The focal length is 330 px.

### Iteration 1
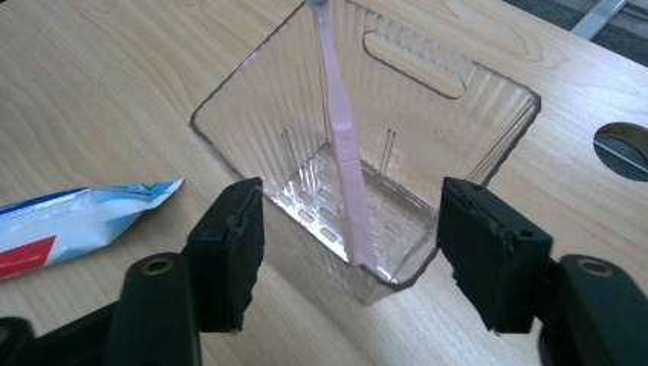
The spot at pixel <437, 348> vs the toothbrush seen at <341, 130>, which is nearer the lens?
Pretty sure it's the toothbrush seen at <341, 130>.
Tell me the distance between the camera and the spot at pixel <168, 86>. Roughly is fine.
It's about 29 centimetres away.
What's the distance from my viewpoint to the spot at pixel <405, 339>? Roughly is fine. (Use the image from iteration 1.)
It's 19 centimetres away.
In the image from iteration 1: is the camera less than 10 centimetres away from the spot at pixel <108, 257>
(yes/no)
No

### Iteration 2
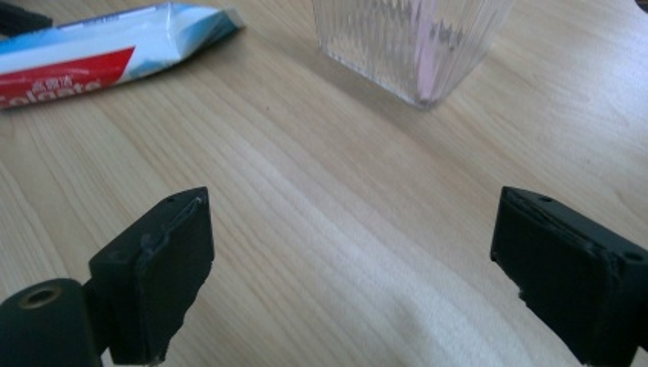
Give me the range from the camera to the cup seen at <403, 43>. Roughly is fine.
The camera is 18 centimetres from the cup seen at <403, 43>.
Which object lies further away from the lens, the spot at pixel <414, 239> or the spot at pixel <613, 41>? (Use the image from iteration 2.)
I'd go with the spot at pixel <613, 41>.
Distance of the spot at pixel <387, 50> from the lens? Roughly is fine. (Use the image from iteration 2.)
20 centimetres or so.
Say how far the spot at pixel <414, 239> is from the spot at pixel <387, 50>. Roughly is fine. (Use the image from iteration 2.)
They're about 11 centimetres apart.
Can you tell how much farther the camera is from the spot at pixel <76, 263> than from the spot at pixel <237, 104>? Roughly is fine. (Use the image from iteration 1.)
7 centimetres farther.
